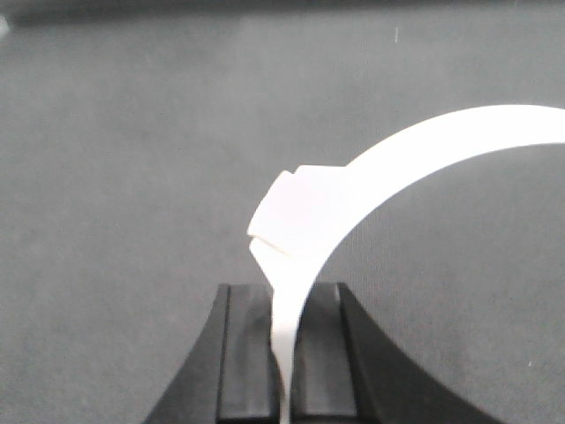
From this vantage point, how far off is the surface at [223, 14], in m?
0.824m.
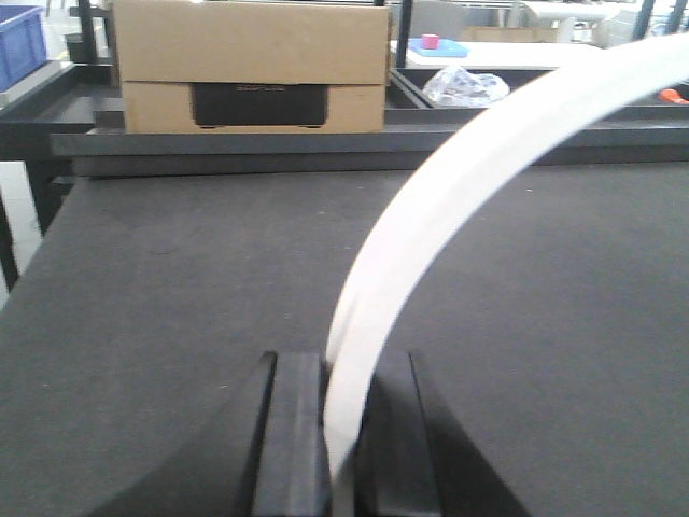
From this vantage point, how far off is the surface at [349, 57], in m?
0.931m.
